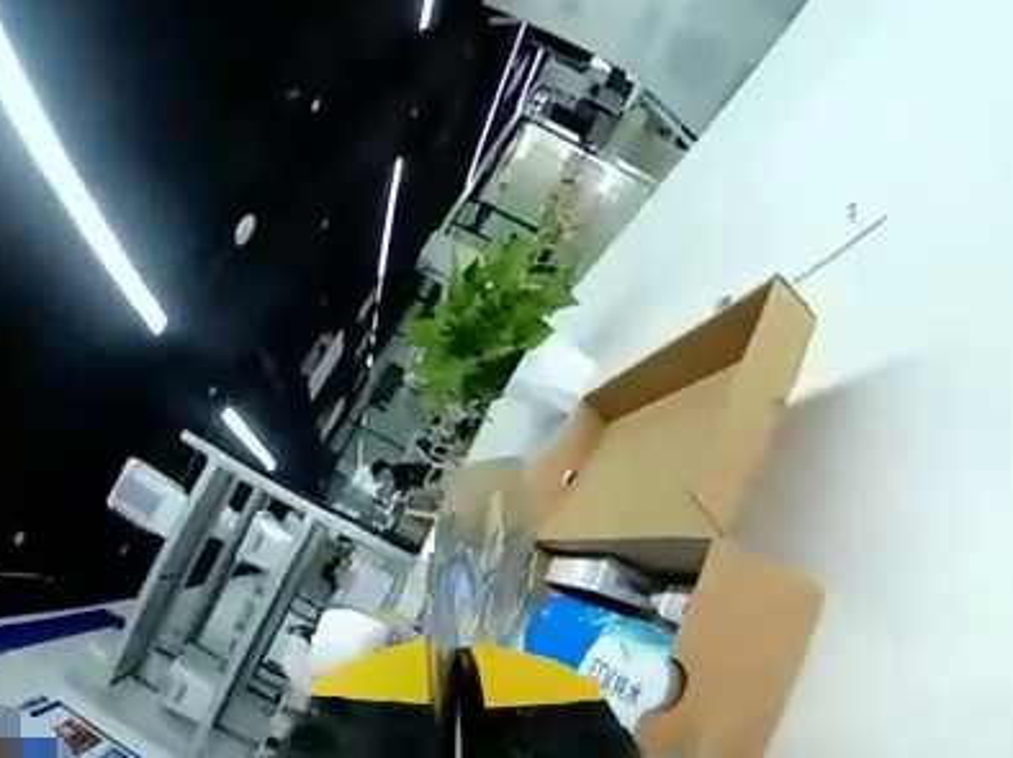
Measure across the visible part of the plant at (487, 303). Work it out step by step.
Real size ~ 19.4 cm
Edge pixels: (451, 275), (538, 343)
Apparent size = sqrt((538 - 451)**2 + (343 - 275)**2) = 110 px
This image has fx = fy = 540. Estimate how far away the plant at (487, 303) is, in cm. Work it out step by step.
Depth = focal length * real size / apparent size = 540 * 19.4 / 110 = 95.2 cm
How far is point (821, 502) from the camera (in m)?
0.26
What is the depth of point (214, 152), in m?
2.60
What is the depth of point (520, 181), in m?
5.18
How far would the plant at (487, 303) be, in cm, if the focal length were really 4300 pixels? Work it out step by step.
Depth = focal length * real size / apparent size = 4300 * 19.4 / 110 = 758.4 cm
